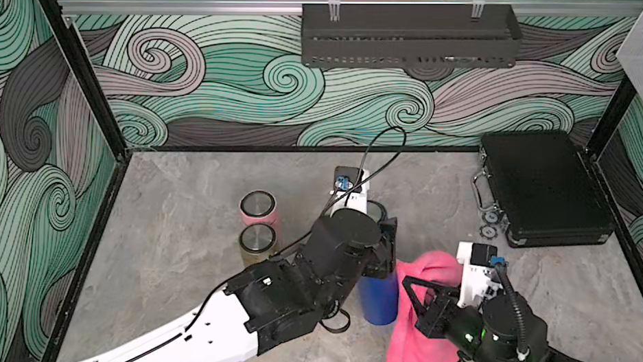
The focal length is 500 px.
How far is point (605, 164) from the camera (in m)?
1.26
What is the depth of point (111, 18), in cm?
101.5
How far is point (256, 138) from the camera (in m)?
1.24
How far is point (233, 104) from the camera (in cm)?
120.5
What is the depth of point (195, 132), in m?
1.24
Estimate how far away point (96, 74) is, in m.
1.11
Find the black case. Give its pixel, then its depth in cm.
(541, 206), 107.0 cm
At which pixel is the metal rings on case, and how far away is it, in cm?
(486, 195), 114.8 cm
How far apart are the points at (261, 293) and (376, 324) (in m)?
0.36
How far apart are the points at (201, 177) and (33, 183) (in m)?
0.36
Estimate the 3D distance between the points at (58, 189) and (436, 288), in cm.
78.5
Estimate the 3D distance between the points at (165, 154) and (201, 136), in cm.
10.0
